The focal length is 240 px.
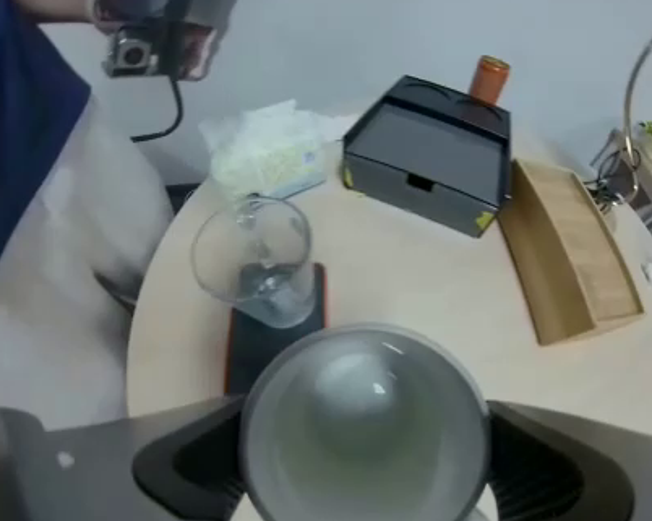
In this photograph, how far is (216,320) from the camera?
0.254m

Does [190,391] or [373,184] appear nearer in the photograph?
[190,391]

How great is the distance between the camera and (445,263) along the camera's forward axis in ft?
0.866

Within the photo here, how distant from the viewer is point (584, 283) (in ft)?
0.520

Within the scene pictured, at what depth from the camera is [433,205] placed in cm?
27.6

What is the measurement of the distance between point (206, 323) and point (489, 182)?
357mm

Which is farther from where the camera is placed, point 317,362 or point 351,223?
point 351,223

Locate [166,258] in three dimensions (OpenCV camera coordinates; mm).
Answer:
(-211, -5, 305)

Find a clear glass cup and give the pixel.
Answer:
[253,255]

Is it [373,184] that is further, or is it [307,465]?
[373,184]

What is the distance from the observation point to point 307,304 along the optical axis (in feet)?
0.706

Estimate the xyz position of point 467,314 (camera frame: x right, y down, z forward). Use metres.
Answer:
(0.152, 0.056, 0.231)

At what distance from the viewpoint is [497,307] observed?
23.1 centimetres

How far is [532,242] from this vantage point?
0.225 m

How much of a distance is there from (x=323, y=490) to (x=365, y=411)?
0.121 ft

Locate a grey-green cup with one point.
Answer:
[362,435]

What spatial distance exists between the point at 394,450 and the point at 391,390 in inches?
1.04

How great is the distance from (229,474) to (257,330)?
16.2cm

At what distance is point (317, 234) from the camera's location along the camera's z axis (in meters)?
0.299
